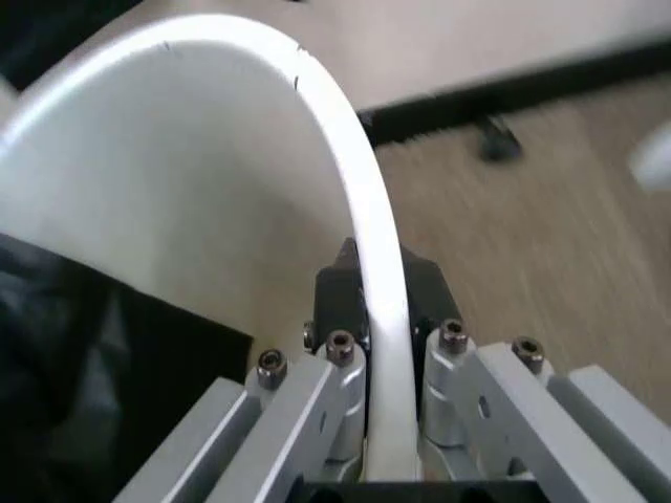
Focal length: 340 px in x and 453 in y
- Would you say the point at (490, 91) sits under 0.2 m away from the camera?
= no
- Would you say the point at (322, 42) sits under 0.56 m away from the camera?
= yes
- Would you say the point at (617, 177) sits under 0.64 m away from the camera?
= yes
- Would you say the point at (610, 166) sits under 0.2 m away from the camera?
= no
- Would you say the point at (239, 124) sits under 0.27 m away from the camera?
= yes
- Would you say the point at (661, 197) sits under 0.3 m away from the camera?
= no
